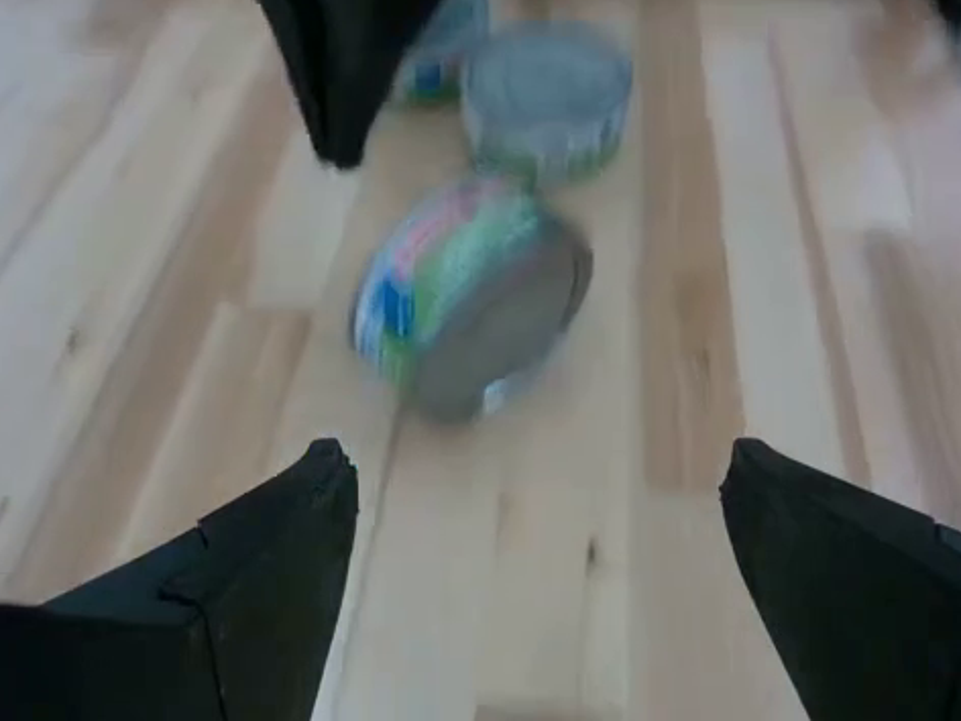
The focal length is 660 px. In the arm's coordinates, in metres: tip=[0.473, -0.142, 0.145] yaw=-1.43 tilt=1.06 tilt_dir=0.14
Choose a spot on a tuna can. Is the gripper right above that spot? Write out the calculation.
Tuna can: pixel (475, 286)
Where the gripper would land: (511, 683)
Offset right in the picture ≈ -0.011 m
Offset up in the picture ≈ 0.093 m
Picture right, in the arm's axes = (cos(yaw), sin(yaw)) = (cos(-1.43), sin(-1.43)) = (0.140, -0.990)
Picture up, in the arm's axes = (-sin(yaw), cos(yaw)) = (0.990, 0.140)
Move = offset right × picture right + offset up × picture up = -0.011 × (0.140, -0.990) + 0.093 × (0.990, 0.140) = (0.091, 0.024) m
Target = tip + move = (0.473, -0.142) + (0.091, 0.024) = (0.564, -0.118) m
Length of the move = √(0.091² + 0.024²) = 0.094 m
Lined up (within 0.02 m)? 0.094 ≥ 0.02, so no
